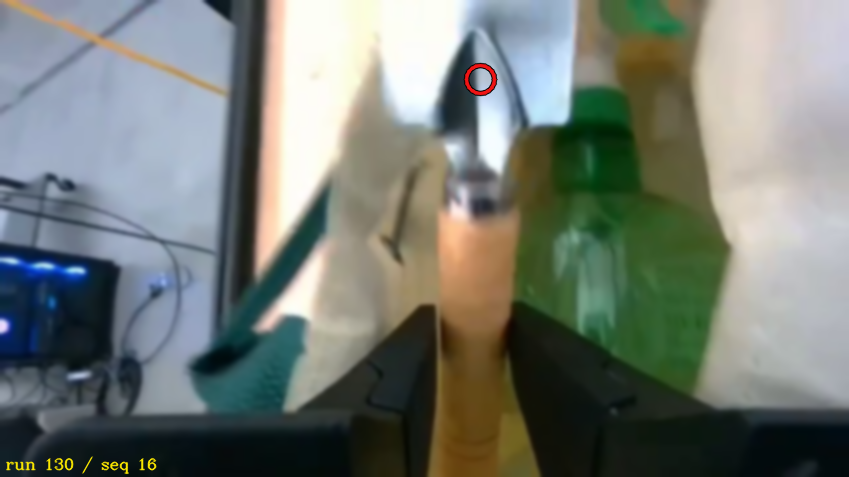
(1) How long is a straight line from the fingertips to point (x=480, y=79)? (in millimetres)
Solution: 58 millimeters
